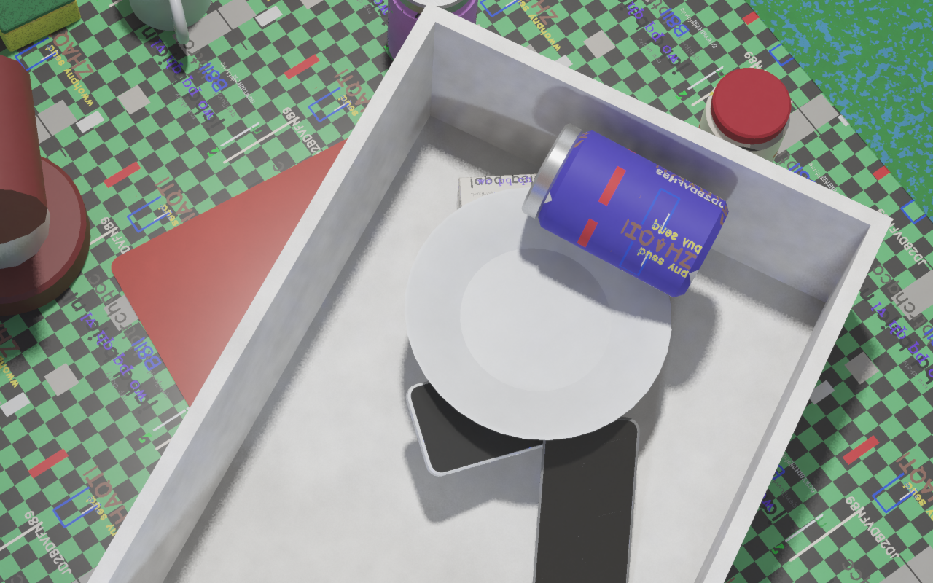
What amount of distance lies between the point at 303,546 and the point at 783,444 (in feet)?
1.294

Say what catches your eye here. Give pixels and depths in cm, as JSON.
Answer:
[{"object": "plate", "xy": [531, 324], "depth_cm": 160.4}]

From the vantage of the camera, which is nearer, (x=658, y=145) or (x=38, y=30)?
(x=658, y=145)

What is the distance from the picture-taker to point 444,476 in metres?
1.629

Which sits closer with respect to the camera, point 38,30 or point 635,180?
point 635,180

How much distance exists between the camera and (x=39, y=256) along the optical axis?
5.413 ft

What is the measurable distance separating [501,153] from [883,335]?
0.358 meters

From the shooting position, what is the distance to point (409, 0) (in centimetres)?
164.8

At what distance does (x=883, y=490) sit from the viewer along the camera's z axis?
5.393ft

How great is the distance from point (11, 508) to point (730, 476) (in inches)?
22.81

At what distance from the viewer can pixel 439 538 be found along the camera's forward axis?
5.283 feet

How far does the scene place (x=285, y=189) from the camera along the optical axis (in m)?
1.718

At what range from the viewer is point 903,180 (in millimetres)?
2425

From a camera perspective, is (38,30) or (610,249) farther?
(38,30)

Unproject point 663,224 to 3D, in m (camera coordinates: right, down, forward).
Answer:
(0.150, -0.051, 1.535)

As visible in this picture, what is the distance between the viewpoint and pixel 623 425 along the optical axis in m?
1.579

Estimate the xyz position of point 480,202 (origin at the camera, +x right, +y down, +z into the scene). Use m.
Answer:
(0.011, -0.072, 1.618)

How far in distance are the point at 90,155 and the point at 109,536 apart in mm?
335
